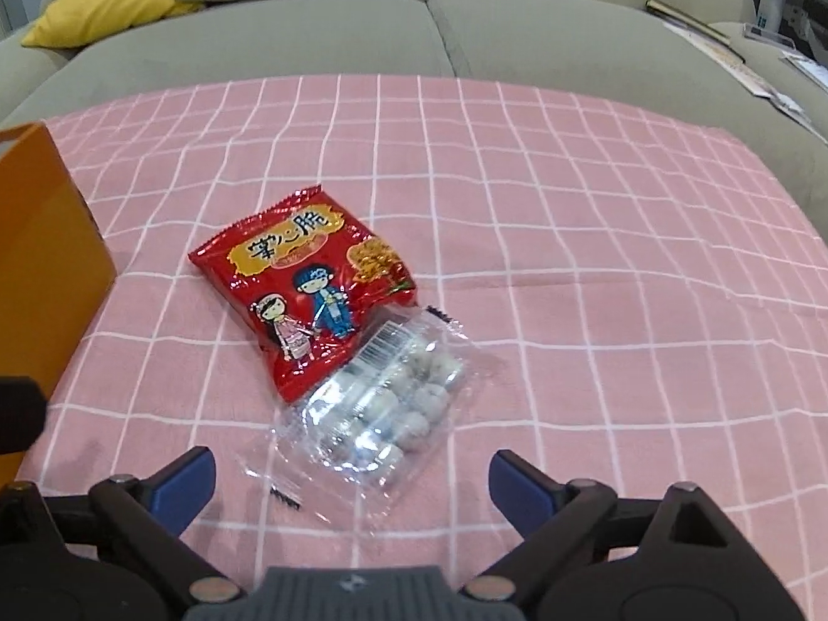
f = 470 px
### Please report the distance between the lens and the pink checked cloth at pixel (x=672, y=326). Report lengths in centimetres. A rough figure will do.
21 centimetres

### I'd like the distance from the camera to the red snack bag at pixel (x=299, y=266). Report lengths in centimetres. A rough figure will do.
22 centimetres

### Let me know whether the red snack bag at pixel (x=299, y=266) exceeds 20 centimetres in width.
no

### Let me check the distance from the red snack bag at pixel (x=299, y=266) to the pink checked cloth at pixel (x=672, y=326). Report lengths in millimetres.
202 millimetres

